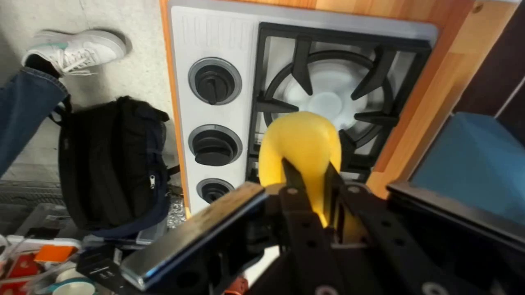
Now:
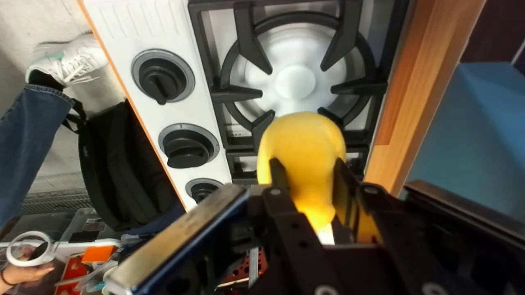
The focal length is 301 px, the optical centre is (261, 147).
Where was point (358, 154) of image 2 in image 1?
[359, 175]
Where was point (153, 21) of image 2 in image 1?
[223, 35]
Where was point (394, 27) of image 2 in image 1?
[412, 75]
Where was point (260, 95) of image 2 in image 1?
[296, 110]
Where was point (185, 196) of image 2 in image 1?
[194, 194]
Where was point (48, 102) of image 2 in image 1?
[43, 88]
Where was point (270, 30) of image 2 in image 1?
[319, 61]
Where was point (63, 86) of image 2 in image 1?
[60, 75]
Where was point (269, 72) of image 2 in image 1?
[310, 93]
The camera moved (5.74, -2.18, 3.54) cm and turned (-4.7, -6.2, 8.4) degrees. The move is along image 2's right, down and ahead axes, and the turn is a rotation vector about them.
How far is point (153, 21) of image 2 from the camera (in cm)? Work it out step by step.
Same point in image 1: (223, 35)
Lens distortion: small
Corrected for the turn = (223, 35) rotated by (4.7, 6.2, -8.4) degrees = (237, 12)
Parallax in x = 237 − 153 = 84 px
Pixels from centre = 237 − 261 = -24 px
Depth = (focal length × move right − pixels from centre × move ahead) ÷ parallax = (301 × 5.74 − (-24) × 3.54) ÷ 84 = (1727.74 − (-84.96)) ÷ 84 = 1812.7 ÷ 84 = 21.6 cm
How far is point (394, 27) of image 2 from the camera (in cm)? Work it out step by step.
Same point in image 1: (412, 75)
Lens distortion: small
Corrected for the turn = (412, 75) rotated by (4.7, 6.2, -8.4) degrees = (445, 17)
Parallax in x = 445 − 394 = 51 px
Pixels from centre = 445 − 261 = 184 px
Depth = (focal length × move right − pixels from centre × move ahead) ÷ parallax = (301 × 5.74 − 184 × 3.54) ÷ 51 = (1727.74 − 651.36) ÷ 51 = 1076.38 ÷ 51 = 21.1 cm
